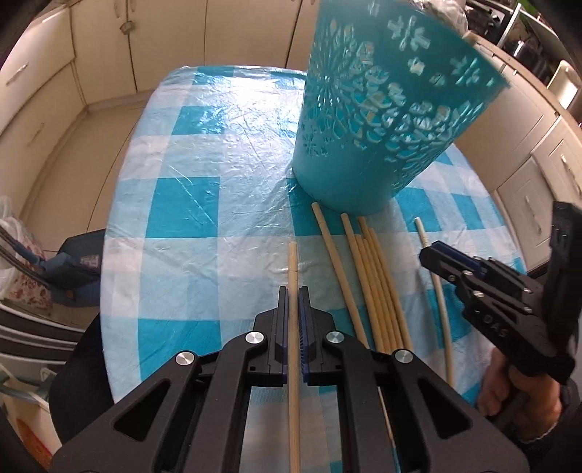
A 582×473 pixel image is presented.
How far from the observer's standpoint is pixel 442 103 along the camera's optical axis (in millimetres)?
72

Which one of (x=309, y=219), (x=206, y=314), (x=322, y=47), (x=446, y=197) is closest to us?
(x=322, y=47)

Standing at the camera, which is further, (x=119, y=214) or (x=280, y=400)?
(x=119, y=214)

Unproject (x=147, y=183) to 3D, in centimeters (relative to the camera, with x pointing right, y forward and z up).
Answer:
(-11.7, 15.5, 4.3)

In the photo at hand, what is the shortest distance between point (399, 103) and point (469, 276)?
0.127 metres

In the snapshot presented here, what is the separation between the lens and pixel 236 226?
0.156m

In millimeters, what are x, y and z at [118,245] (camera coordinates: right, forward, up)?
(-124, 127, -7)

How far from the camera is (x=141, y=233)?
0.136 metres

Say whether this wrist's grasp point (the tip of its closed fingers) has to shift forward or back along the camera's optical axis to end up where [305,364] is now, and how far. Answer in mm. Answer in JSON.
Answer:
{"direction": "back", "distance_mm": 62}

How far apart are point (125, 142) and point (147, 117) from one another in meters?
0.774

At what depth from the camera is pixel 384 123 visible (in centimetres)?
9.6

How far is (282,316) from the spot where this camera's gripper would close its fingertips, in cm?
4.0

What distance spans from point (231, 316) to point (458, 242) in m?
0.241

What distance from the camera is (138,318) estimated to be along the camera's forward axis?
11.1 cm

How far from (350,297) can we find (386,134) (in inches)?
4.15

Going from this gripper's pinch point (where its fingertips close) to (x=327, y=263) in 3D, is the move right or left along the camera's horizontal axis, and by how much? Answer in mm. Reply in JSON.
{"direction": "right", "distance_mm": 28}

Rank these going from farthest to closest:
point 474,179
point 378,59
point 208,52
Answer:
point 208,52
point 474,179
point 378,59

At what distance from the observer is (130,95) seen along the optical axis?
0.749 metres

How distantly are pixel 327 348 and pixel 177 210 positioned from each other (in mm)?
139

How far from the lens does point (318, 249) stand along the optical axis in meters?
0.162

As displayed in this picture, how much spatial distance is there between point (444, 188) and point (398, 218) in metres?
0.118

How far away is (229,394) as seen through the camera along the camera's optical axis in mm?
47

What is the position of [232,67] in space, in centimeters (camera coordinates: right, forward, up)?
(-8.5, 25.9, 25.4)

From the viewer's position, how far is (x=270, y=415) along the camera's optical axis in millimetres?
102

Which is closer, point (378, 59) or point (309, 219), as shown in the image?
point (378, 59)

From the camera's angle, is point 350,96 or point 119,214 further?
point 119,214

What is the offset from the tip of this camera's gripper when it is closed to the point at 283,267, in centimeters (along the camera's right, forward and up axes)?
(-0.3, 2.0, 1.4)
